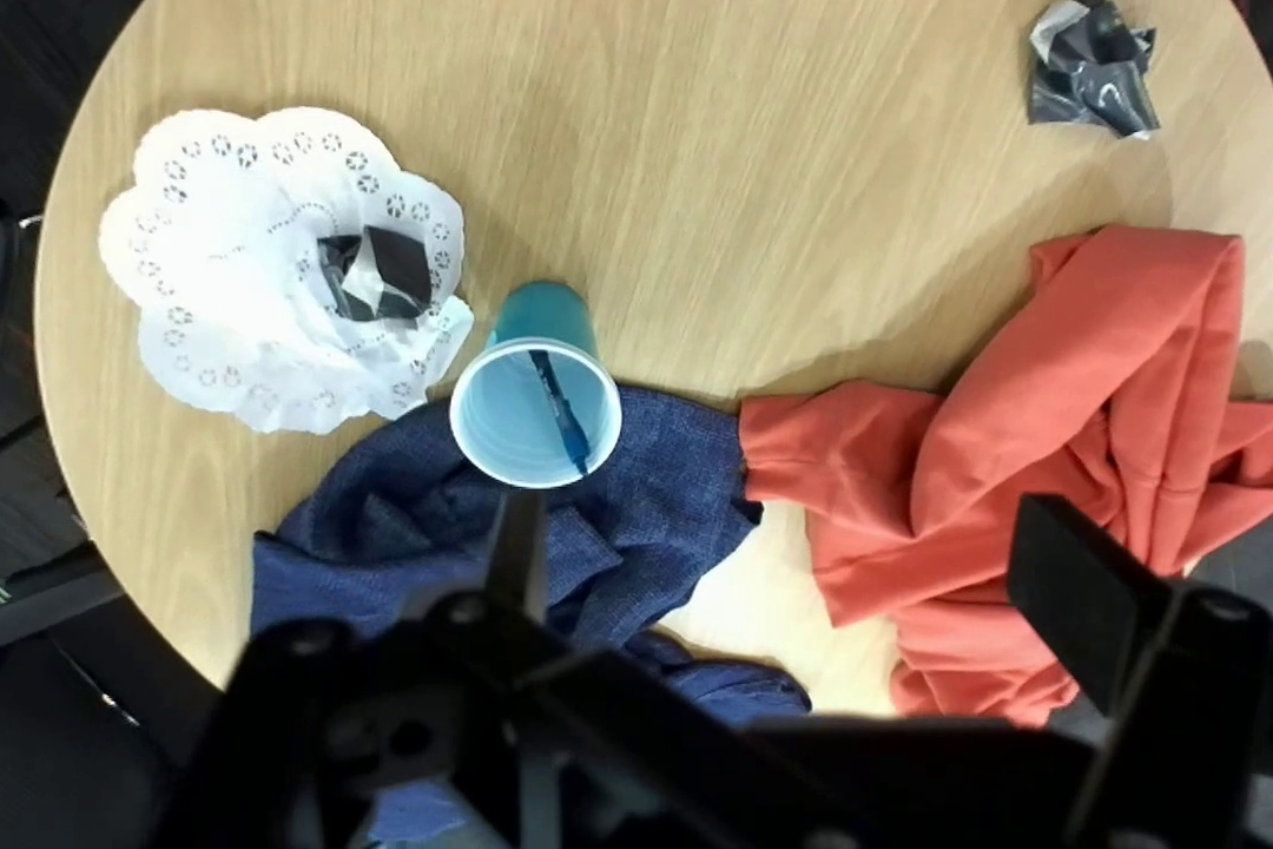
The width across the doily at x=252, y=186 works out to 22.2 centimetres.
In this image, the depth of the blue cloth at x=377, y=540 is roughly 61.2 centimetres.
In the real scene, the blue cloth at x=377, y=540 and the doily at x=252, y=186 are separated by 24.8 centimetres, point to point.
